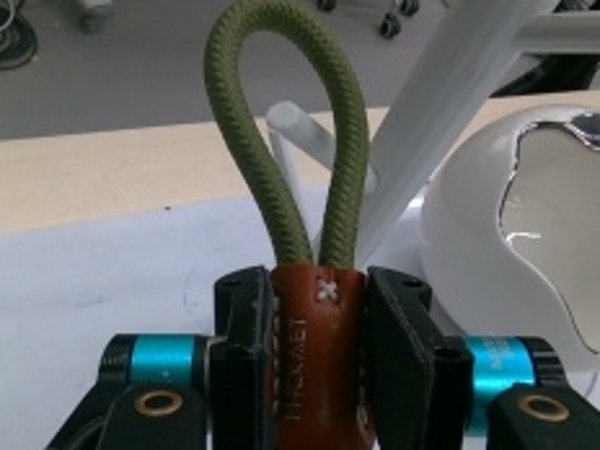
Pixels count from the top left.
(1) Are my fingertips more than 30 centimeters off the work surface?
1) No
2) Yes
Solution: 1) No
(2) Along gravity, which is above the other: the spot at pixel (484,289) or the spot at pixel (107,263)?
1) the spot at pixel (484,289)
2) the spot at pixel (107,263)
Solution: 1) the spot at pixel (484,289)
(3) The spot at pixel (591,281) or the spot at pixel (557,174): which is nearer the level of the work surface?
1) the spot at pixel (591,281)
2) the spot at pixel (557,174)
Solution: 1) the spot at pixel (591,281)
